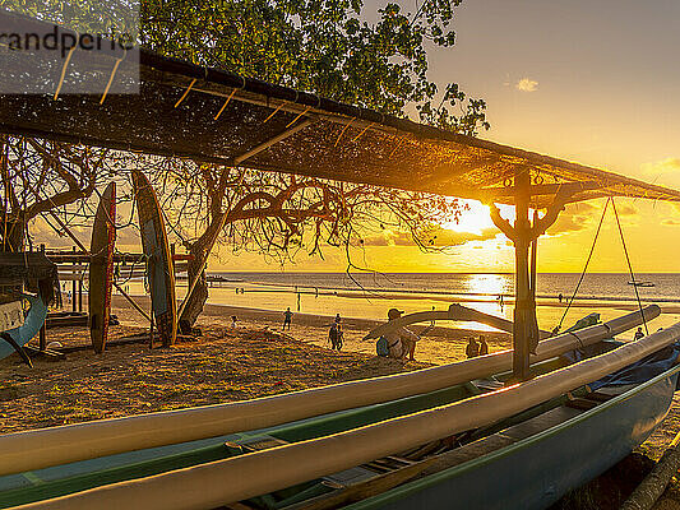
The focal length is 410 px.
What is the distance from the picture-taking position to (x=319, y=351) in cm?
938

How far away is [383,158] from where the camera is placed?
10.3 ft

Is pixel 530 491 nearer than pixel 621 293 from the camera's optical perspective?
Yes

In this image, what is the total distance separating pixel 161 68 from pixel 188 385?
5.54 metres

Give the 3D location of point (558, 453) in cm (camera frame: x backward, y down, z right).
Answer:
(-279, 134, 147)

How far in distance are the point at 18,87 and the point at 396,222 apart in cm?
749

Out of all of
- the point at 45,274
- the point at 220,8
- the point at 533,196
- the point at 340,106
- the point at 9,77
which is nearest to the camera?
the point at 9,77

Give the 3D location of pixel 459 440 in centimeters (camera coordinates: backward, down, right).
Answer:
(-323, 146, 94)

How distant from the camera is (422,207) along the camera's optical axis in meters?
9.47

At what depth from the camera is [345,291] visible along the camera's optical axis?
59628 millimetres

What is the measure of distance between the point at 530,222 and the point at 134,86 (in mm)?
3234

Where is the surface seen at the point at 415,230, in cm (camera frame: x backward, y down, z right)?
(-904, -55, 166)

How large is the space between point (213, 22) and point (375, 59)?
3656 millimetres

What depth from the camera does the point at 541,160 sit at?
3.38 meters

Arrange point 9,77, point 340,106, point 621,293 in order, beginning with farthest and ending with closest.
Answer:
point 621,293 > point 340,106 > point 9,77

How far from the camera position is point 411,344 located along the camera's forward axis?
980cm

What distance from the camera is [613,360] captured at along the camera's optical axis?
3.69m

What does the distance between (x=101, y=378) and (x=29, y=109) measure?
5610 millimetres

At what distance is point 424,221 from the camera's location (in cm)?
958

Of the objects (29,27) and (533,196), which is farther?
(533,196)

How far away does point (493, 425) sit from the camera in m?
3.44

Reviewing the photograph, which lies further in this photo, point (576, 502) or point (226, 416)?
point (576, 502)

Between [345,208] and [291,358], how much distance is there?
3436 mm
